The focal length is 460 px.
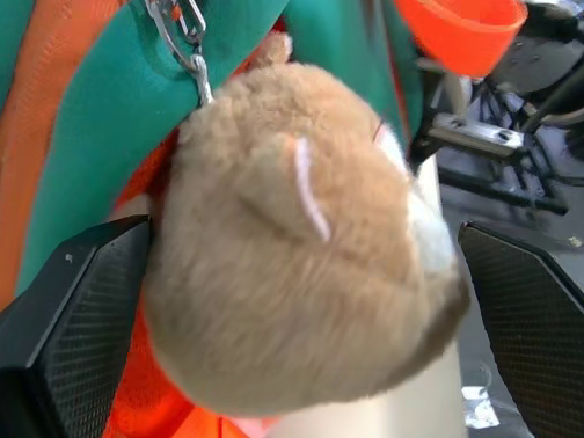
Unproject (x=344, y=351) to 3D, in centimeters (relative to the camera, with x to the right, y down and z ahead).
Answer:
(0.9, 2.4, 8.2)

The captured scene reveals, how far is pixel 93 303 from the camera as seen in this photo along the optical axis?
0.069 m

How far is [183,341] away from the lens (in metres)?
0.087

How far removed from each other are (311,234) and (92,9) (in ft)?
0.190

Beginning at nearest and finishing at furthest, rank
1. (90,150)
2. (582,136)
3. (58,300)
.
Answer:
(58,300), (90,150), (582,136)

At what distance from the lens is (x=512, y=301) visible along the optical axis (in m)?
0.081

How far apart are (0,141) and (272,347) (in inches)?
2.81

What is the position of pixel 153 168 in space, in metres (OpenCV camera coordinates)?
(-0.028, -0.010, 0.092)

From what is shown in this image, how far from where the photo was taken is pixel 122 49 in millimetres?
83

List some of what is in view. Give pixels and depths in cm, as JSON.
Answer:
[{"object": "plush toy", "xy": [299, 239], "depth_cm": 8.0}]

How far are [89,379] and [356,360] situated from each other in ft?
0.146

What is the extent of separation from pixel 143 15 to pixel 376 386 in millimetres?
83

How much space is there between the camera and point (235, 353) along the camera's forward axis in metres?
0.084

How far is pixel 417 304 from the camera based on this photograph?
0.084 metres

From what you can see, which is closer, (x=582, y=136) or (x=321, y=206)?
(x=321, y=206)

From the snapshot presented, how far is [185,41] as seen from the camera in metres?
0.088

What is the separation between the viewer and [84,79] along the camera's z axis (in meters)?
0.083

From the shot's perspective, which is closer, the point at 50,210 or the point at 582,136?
the point at 50,210
